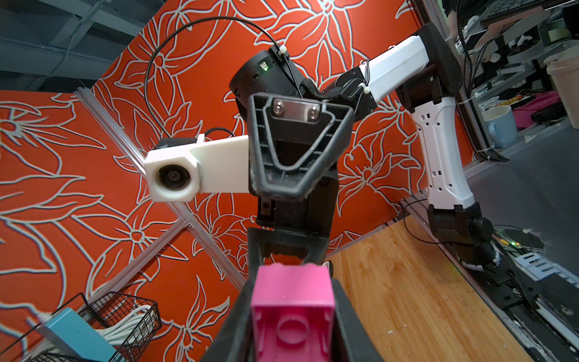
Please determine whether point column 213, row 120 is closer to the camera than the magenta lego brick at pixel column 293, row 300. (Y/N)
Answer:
N
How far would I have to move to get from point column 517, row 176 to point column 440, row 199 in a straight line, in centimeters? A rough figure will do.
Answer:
32 centimeters
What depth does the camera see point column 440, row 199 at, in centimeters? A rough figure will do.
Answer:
40 centimeters
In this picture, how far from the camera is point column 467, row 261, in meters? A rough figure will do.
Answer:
0.41 meters
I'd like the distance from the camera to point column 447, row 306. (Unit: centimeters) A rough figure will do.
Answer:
39 centimeters
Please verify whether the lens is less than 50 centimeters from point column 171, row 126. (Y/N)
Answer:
N
